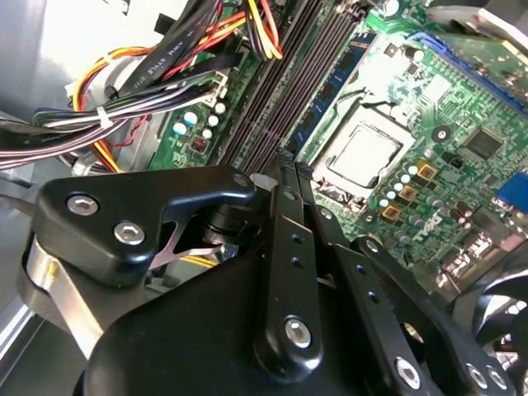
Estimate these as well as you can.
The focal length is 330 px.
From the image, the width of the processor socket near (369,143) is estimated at 2.3 inches.
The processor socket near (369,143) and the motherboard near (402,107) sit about 1.1 inches from each other.
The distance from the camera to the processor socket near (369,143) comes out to 8.1 inches.
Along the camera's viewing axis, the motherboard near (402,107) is 7.8 inches out.
